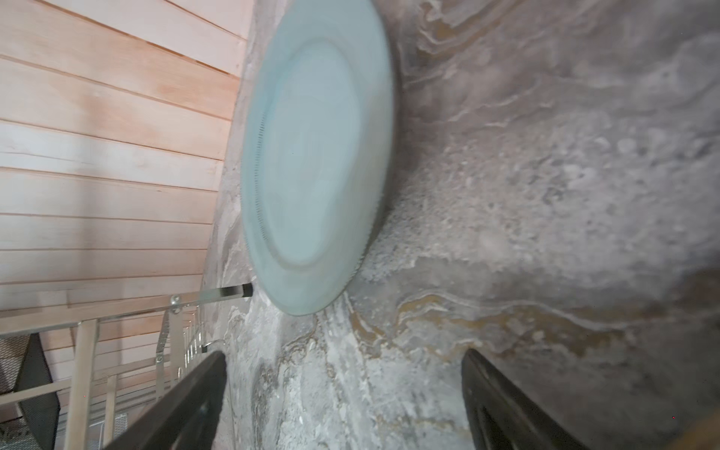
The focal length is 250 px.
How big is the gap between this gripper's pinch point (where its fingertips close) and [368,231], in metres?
0.056

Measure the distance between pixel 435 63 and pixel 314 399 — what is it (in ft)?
0.750

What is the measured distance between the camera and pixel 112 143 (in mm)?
375

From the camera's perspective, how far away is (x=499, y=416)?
0.246 feet

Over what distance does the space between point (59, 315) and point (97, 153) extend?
0.259 metres

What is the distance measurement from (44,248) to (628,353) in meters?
0.678

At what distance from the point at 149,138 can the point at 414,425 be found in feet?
1.565

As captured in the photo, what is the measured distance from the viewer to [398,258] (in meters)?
0.138

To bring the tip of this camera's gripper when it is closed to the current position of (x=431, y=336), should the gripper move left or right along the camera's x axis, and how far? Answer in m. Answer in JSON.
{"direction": "right", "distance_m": 0.044}

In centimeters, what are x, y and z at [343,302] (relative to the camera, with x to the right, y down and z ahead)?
(0.1, 5.3, 17.5)

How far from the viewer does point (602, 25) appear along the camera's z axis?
78 mm

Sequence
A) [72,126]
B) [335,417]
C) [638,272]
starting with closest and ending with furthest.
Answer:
[638,272]
[335,417]
[72,126]

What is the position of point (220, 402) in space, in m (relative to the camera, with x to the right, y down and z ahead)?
(-0.036, 0.051, 0.076)

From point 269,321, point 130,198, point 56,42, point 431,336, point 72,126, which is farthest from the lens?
point 130,198

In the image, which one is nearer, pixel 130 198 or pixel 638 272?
pixel 638 272

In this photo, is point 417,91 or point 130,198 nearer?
point 417,91

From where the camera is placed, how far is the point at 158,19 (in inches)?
12.47

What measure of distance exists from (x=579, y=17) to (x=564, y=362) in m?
0.106

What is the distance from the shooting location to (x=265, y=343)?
0.919 feet

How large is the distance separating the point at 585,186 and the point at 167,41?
451 millimetres

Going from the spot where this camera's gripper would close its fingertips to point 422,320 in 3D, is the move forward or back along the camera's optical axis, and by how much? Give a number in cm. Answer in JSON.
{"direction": "forward", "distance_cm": 3.1}

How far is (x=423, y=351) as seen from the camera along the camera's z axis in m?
0.124

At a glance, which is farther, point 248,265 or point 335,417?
point 248,265

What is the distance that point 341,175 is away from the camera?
176mm

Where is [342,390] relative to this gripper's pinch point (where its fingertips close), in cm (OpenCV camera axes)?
(0.1, 5.8, 7.8)

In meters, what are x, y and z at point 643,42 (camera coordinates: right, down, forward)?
(0.085, -0.047, 0.072)

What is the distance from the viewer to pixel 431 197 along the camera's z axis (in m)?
0.123
